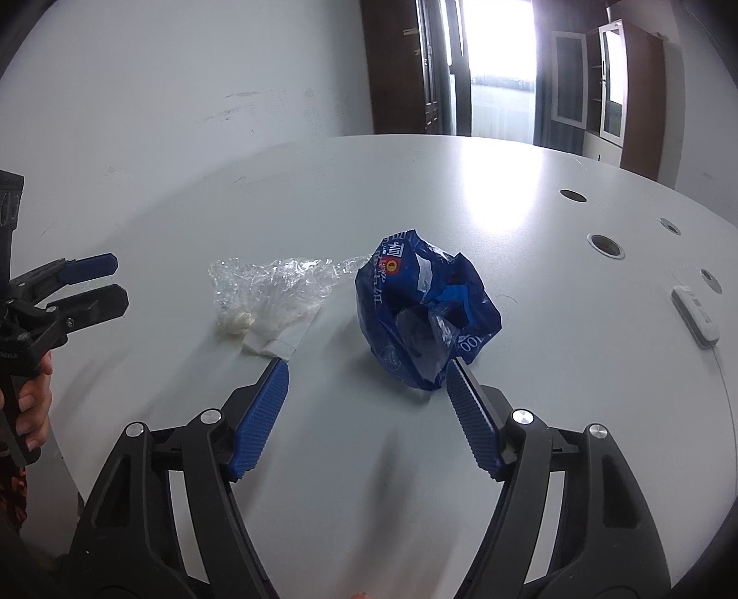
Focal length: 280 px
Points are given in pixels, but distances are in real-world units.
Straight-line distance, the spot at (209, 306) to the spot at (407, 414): 24 centimeters.
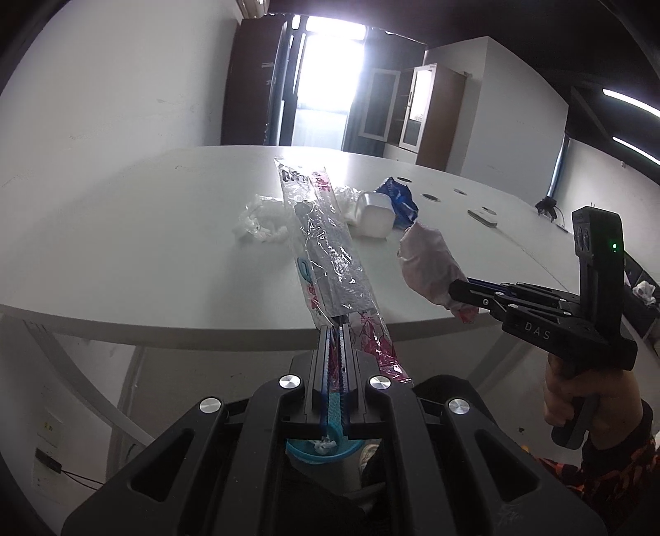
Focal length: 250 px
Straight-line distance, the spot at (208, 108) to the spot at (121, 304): 201 centimeters.
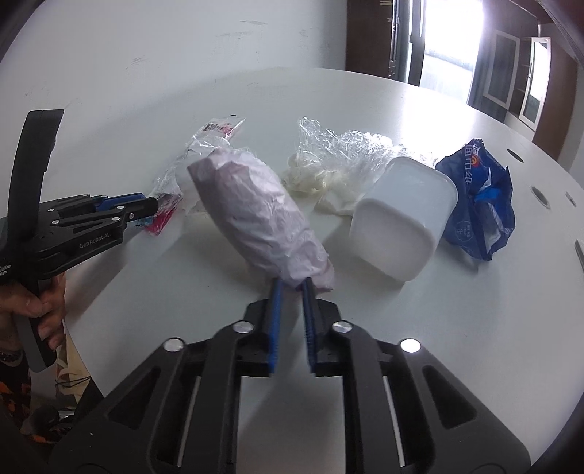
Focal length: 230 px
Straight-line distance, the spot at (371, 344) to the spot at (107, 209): 22 centimeters.
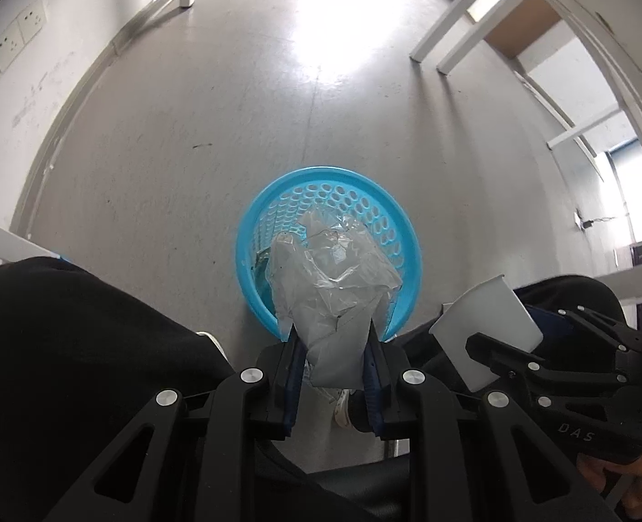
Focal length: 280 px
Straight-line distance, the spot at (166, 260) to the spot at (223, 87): 50 centimeters.
